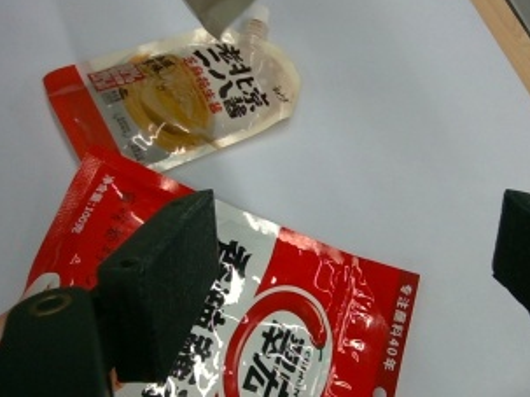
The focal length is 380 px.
What's the camera's distance to the packet at (177, 95)?
Answer:
24.9 centimetres
Give an estimate of the overall length of the packet at (177, 95).
Answer:
15.9 centimetres
